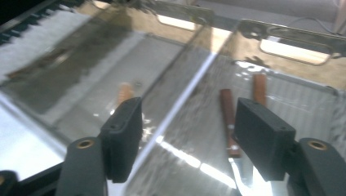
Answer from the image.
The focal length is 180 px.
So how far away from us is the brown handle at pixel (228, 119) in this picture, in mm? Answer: Approx. 237 millimeters
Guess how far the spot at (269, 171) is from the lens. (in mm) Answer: Approx. 73 millimeters
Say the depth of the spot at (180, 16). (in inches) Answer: Approx. 12.1 inches
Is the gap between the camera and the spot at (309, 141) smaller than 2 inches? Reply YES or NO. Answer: NO
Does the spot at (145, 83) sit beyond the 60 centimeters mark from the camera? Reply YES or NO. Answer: NO
